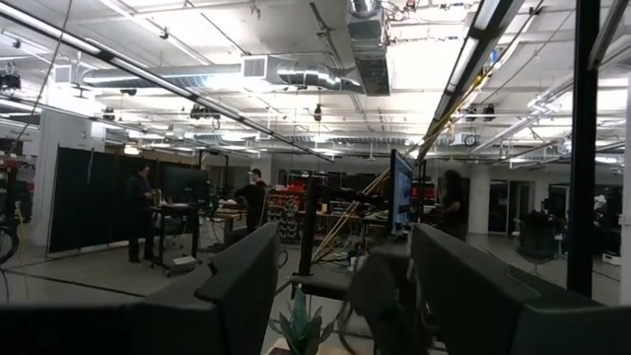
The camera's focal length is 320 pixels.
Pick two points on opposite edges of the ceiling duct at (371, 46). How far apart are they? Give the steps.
Real size ~ 29.8 cm
Opposite edges: (352, 48), (386, 46)
Size in the image = sqrt((386 - 352)**2 + (48 - 46)**2) = 34 px
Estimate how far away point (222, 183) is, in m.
5.411
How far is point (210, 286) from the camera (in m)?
0.063
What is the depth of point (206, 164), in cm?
545.1
